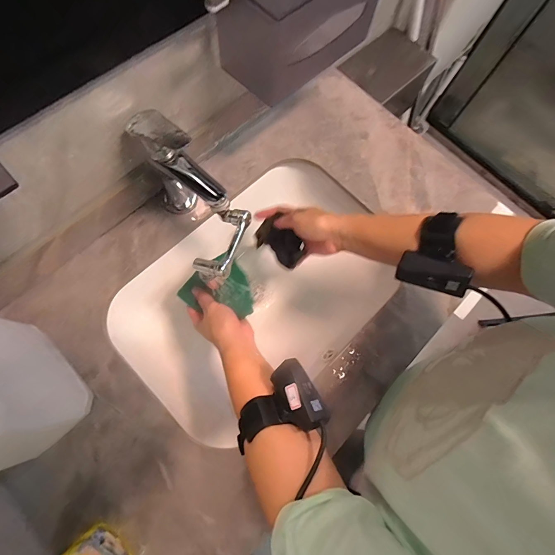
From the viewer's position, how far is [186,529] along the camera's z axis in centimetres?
39.1

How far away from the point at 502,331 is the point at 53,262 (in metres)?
0.556

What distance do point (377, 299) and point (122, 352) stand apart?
400mm

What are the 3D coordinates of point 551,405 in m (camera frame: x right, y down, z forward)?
(0.166, 0.078, 0.195)

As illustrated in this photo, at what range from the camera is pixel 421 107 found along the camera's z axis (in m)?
1.333

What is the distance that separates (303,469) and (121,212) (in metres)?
0.422

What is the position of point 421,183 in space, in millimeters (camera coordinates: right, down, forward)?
(250, -163, 560)

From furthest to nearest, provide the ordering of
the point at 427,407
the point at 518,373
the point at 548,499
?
1. the point at 427,407
2. the point at 518,373
3. the point at 548,499

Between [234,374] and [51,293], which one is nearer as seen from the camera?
[234,374]

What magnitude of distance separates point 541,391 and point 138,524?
443 millimetres

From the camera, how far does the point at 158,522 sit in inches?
15.37

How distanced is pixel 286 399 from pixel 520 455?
19.4 cm

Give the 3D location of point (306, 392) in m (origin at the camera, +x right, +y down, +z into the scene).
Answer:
(0.029, 0.117, 0.328)

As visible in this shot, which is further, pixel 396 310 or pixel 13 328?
pixel 396 310

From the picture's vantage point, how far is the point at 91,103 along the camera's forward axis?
345mm

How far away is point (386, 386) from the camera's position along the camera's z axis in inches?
18.33

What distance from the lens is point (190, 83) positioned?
43.3cm

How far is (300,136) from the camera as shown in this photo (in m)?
0.559

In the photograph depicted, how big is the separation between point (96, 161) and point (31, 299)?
21.9 cm

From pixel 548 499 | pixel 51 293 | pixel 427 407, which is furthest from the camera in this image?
pixel 51 293

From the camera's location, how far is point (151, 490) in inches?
15.76

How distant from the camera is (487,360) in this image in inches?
10.80

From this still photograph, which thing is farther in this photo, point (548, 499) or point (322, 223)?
point (322, 223)
